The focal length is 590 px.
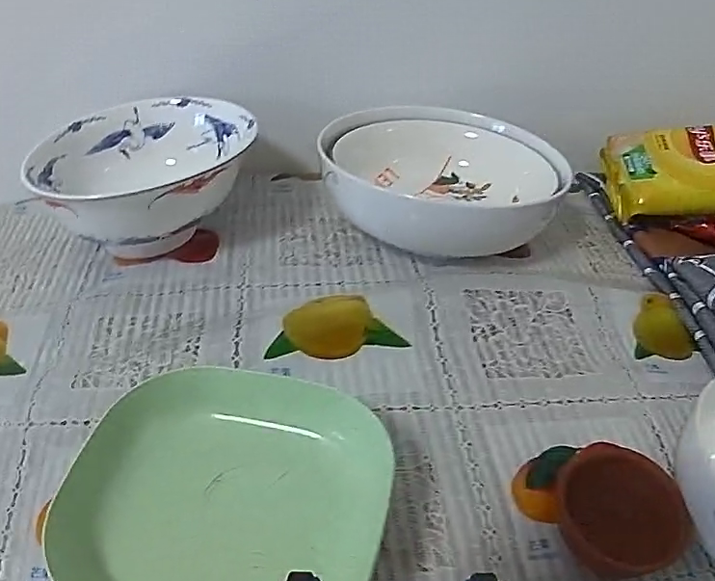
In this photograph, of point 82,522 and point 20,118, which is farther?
point 20,118

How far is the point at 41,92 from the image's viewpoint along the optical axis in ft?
1.570

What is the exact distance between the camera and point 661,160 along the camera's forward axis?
19.18 inches

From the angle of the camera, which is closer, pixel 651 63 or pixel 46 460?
pixel 46 460

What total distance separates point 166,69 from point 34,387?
307mm

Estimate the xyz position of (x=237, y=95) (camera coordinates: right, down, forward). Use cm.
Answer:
(-10.8, -18.2, 51.9)

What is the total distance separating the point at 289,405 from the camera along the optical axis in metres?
0.289

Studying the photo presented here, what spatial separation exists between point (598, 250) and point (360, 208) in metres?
0.217

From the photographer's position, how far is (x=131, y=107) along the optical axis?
0.485 meters

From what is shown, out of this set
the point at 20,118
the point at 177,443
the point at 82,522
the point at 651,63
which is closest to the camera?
the point at 82,522

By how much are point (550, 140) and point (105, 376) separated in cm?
47.3

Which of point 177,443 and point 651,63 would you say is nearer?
point 177,443

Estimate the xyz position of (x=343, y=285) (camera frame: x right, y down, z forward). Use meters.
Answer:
(-0.010, -0.003, 0.415)

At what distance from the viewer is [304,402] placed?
28.7 cm

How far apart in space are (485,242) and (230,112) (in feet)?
0.762

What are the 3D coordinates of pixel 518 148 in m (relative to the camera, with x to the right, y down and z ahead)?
(0.137, -0.130, 0.502)

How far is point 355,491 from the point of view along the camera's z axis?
26.3 centimetres

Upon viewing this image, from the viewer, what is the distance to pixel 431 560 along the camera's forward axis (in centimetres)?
25.3

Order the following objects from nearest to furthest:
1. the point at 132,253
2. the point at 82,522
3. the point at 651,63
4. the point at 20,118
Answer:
the point at 82,522
the point at 132,253
the point at 20,118
the point at 651,63

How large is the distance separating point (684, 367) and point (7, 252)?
21.34 inches

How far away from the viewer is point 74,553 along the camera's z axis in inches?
8.55

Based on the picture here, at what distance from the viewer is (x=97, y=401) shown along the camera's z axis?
320 millimetres

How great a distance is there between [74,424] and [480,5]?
1.548 ft
